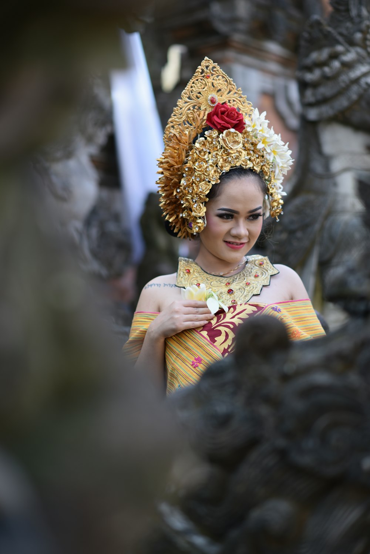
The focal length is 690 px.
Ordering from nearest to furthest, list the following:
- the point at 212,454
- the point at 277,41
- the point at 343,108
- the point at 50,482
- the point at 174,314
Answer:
the point at 50,482, the point at 212,454, the point at 174,314, the point at 343,108, the point at 277,41

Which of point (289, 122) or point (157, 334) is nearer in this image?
point (157, 334)

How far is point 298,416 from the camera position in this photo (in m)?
1.20

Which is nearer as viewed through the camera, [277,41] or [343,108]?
[343,108]

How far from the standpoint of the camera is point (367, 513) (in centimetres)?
124

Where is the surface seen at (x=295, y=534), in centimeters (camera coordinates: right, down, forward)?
(19, 45, 122)

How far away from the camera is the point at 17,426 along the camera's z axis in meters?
1.07

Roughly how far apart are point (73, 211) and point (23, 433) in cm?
596

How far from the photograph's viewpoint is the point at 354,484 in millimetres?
1219

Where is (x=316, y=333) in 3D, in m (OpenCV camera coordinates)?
(0.48, 0.21, 2.54)

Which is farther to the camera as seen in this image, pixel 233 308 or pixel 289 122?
pixel 289 122

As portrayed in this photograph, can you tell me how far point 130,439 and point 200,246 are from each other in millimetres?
1768

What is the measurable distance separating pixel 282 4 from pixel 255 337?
8781 millimetres

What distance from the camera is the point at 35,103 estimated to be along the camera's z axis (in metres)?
1.04

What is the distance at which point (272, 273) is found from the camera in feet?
8.87

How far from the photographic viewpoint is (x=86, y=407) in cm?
109

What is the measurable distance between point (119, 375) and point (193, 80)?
1951mm

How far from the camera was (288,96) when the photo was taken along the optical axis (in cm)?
892

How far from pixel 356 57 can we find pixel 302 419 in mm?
4543

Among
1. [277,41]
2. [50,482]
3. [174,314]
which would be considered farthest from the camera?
[277,41]

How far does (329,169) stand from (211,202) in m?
2.93

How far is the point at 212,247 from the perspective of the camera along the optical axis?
265 cm

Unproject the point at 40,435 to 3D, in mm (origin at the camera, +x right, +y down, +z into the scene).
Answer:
(-225, 247, 1082)
